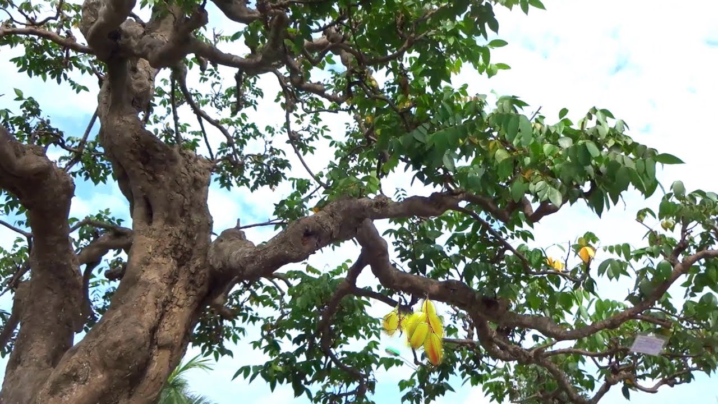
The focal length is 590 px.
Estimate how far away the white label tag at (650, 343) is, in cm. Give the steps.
Edges: (633, 341), (663, 346)
Physical size ≈ 15.7 cm
Apparent size = √((663 − 633)² + (346 − 341)²) = 30 px
Depth = focal length × physical size ÷ apparent size = 590 × 15.7 ÷ 30 = 308.8 cm
